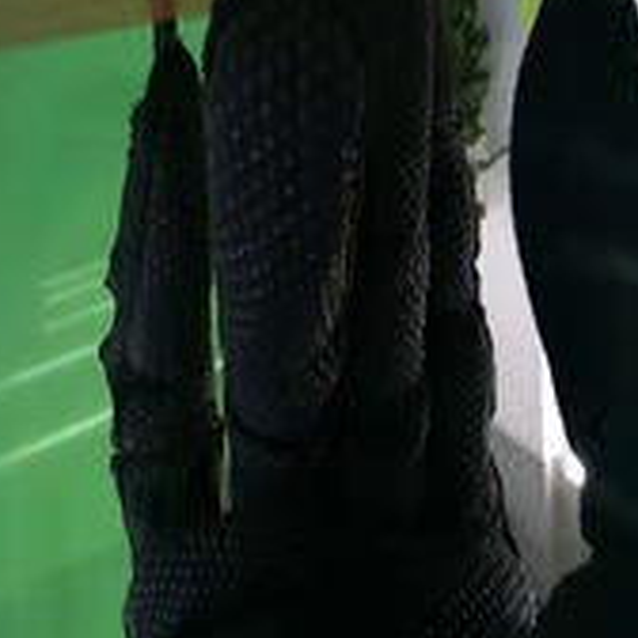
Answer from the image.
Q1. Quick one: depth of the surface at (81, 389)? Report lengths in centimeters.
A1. 115.2 centimeters from the camera.

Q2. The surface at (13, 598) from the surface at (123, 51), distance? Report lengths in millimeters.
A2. Around 874 millimeters.

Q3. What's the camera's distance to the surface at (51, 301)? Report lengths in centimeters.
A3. It's roughly 109.8 centimeters from the lens.

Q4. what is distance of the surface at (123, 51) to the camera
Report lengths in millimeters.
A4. The camera is 1083 millimeters from the surface at (123, 51).

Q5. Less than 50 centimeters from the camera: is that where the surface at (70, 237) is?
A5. No

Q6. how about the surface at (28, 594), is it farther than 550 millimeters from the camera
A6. Yes

